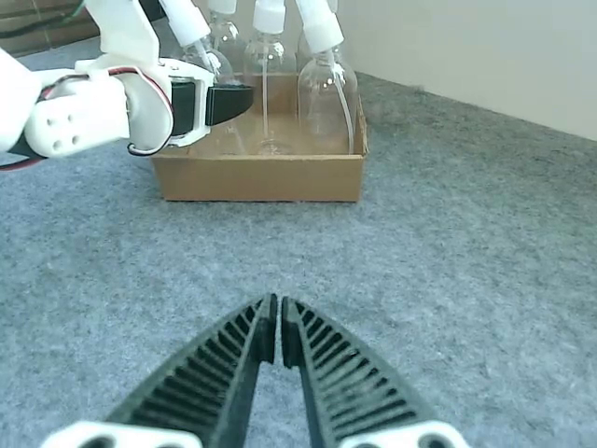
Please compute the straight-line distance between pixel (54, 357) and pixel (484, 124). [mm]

approx. 400 millimetres

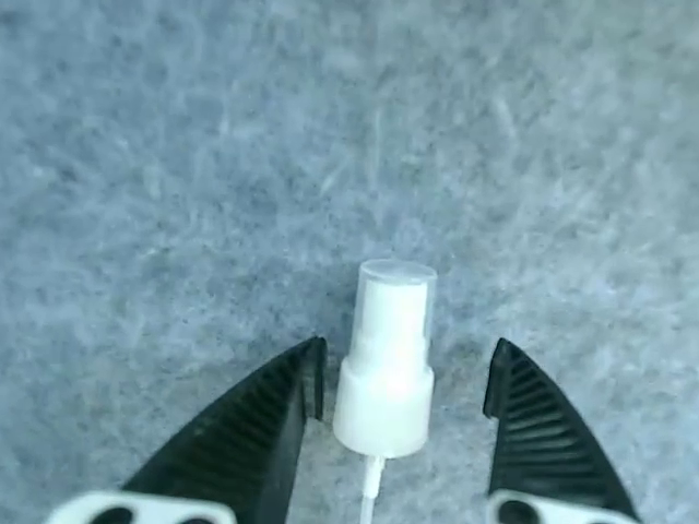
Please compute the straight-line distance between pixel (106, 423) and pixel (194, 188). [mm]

approx. 67 millimetres

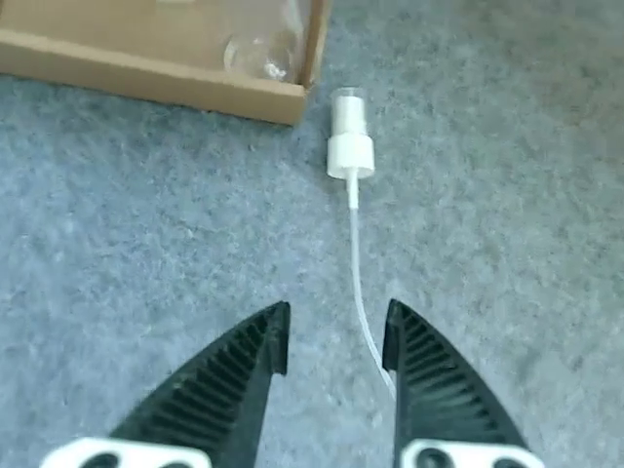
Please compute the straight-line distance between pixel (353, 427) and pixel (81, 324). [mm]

approx. 135 millimetres

